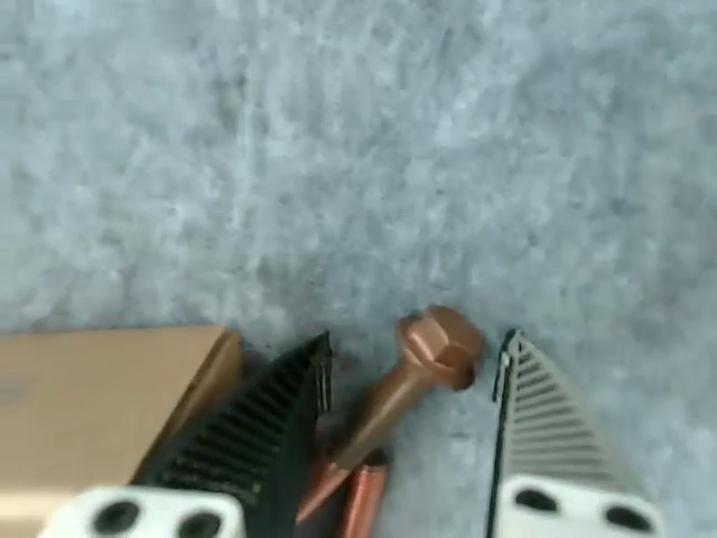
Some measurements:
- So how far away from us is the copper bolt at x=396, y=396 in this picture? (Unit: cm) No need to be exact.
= 12
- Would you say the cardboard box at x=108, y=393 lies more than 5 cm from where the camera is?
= Yes
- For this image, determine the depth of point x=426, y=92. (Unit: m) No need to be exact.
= 0.10
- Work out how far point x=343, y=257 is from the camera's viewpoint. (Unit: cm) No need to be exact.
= 11
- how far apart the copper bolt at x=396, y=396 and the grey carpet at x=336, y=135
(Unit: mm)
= 60
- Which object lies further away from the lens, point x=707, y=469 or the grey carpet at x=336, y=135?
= point x=707, y=469
